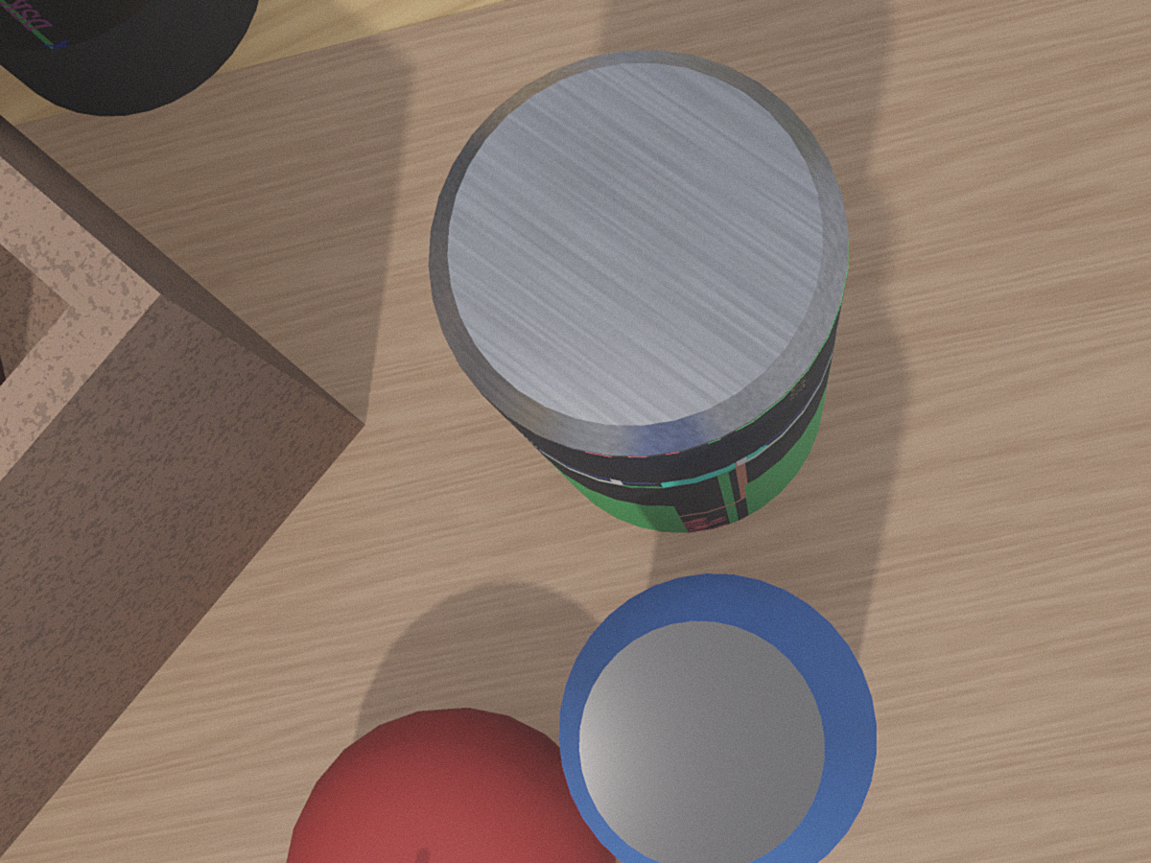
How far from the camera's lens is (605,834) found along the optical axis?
21.6 centimetres

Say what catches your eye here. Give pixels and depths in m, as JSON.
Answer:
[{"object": "can", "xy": [647, 282], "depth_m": 0.220}]

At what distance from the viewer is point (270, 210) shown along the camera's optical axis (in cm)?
36.3

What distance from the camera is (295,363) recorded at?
0.35m

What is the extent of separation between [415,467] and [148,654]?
75 millimetres

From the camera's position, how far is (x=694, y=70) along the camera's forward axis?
22.5 cm

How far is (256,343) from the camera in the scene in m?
0.31

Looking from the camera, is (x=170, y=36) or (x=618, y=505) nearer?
(x=618, y=505)

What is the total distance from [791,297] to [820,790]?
7.2cm

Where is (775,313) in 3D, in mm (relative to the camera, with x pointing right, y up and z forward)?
(30, 18, 217)

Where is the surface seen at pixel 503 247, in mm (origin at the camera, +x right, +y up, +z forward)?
(-11, 29, 225)

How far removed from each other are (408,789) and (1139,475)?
0.18m

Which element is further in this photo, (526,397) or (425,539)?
(425,539)

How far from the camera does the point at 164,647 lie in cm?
34.0

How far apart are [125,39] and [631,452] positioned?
191 mm

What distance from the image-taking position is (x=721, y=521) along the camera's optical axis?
0.32 metres

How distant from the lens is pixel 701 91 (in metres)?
0.23

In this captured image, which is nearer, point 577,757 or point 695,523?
point 577,757
